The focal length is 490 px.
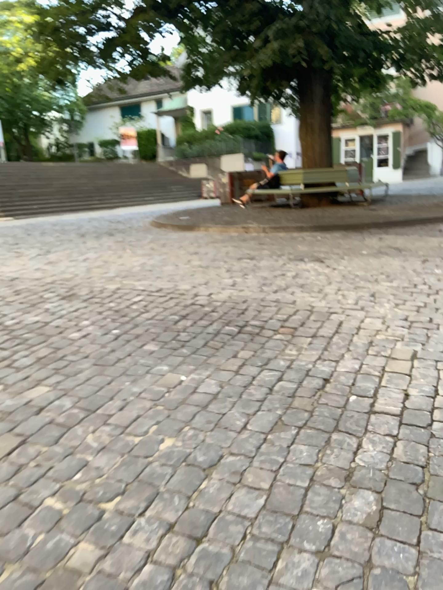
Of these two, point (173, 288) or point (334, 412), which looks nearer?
point (334, 412)

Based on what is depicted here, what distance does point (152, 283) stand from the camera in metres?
4.45

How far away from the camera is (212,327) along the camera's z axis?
3.46 m

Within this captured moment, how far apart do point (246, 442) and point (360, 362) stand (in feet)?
3.36

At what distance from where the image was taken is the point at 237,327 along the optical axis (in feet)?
11.3

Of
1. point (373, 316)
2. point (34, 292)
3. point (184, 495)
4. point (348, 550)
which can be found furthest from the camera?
point (34, 292)

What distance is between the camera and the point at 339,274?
4.37 metres

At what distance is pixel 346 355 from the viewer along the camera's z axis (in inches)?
115

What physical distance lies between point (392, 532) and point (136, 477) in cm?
93

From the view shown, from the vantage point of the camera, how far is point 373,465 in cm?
194

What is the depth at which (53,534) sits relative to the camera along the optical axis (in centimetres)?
163

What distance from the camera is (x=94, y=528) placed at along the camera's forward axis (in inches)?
65.2

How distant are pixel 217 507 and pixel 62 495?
57 cm

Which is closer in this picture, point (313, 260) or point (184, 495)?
point (184, 495)

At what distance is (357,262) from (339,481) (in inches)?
122

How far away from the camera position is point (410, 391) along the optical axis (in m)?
2.49

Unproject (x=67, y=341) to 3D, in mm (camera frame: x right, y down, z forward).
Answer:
(-1036, 355, 3334)

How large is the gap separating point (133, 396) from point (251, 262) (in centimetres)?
261

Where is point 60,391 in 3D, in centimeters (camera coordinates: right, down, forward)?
(-85, 54, 261)

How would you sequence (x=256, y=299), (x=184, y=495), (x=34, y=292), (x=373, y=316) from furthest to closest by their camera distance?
(x=34, y=292) > (x=256, y=299) > (x=373, y=316) > (x=184, y=495)

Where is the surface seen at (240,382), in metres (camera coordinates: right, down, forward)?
(0.10, 0.50, 2.64)

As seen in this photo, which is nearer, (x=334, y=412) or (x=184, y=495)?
(x=184, y=495)

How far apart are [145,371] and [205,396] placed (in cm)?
48
